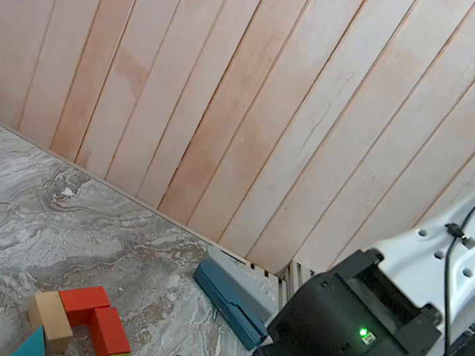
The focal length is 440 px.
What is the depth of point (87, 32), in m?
0.762
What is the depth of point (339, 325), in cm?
28.4
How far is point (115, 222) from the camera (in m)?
0.712
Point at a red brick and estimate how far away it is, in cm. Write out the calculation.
Position in the image: (110, 342)
Endpoints: (102, 307), (113, 354)
Span in pixels = sqrt((113 - 102)**2 + (354 - 307)**2) = 48 px
True span ~ 5.4 cm
Distance from the camera = focal length * true span / span in pixels = 440 * 5.4 / 48 = 49.5 cm
